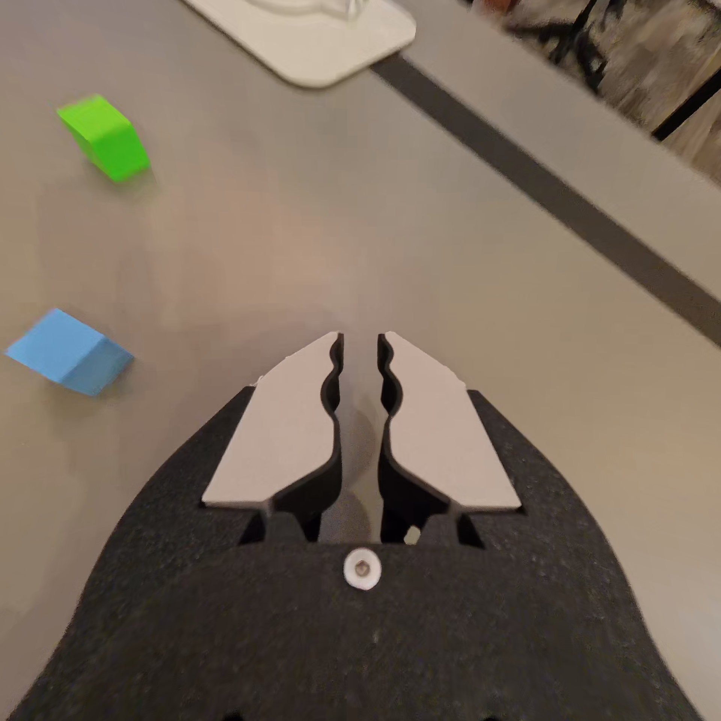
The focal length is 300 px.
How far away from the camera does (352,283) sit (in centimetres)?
19.1

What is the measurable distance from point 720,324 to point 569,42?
213.0 cm

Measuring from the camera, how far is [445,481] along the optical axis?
0.220 ft

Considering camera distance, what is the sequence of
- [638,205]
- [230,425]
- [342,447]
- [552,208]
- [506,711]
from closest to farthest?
[506,711] < [230,425] < [342,447] < [552,208] < [638,205]

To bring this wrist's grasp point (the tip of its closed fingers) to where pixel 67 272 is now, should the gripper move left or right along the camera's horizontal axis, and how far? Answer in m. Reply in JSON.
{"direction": "left", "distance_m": 0.157}

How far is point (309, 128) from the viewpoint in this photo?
228 mm

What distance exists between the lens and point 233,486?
0.065 metres

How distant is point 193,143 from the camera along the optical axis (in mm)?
204

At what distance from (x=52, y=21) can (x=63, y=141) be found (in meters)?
0.117

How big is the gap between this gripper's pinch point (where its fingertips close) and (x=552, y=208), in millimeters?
219

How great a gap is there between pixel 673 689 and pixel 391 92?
0.350m

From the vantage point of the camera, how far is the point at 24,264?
15.9cm

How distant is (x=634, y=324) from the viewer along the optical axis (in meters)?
0.221

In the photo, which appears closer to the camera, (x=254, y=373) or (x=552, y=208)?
(x=254, y=373)

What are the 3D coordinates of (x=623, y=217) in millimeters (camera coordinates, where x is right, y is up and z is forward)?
(225, 122, 259)

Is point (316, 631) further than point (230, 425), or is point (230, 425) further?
point (230, 425)

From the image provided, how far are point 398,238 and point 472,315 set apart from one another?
0.073 metres

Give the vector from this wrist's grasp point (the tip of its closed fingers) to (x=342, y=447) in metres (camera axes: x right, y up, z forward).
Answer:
(-0.010, -0.056, 0.014)

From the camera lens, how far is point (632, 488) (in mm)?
178

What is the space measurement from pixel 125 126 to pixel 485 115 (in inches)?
11.02

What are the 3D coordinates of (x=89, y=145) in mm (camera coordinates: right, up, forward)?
(-148, 117, 165)

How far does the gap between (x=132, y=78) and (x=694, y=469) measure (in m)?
0.457

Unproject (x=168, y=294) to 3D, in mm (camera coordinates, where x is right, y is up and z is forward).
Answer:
(-106, 37, 168)

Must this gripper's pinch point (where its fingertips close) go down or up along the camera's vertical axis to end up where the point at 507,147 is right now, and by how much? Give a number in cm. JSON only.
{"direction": "up", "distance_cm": 17.5}

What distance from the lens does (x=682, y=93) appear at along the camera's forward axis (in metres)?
1.927

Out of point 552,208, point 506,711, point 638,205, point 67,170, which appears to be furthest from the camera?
point 638,205

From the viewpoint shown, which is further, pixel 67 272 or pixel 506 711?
pixel 67 272
